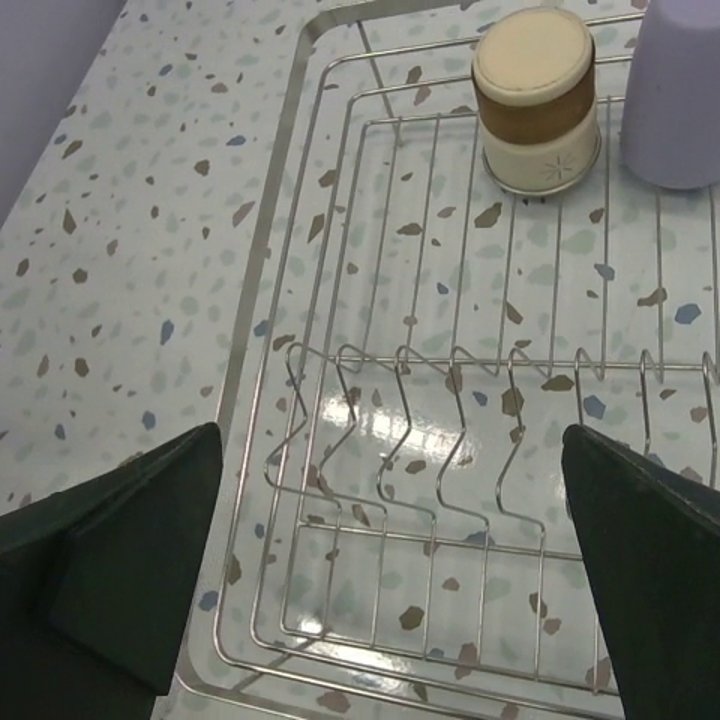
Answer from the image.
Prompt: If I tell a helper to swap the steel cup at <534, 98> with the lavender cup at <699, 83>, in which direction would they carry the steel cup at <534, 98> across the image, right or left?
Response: Right.

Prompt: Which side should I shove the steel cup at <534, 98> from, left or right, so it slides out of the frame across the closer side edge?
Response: Left.

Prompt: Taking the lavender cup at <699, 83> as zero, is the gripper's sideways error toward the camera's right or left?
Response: Left.

